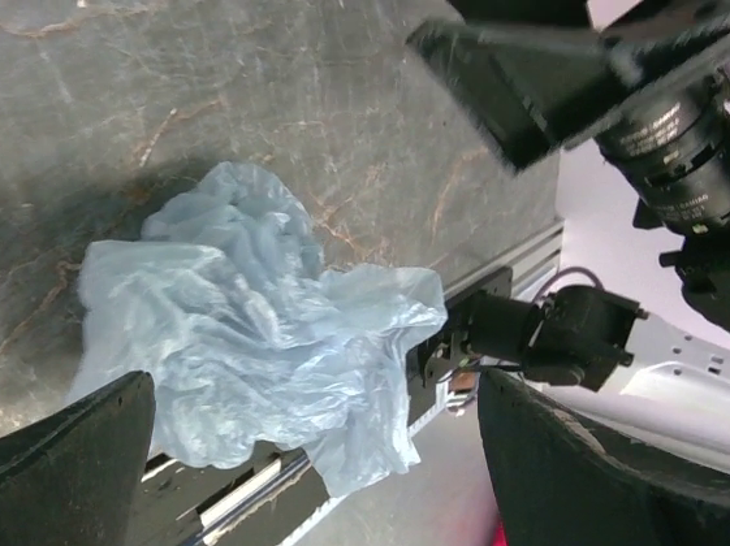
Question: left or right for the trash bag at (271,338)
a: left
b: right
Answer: a

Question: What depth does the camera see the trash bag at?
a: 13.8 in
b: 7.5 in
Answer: b

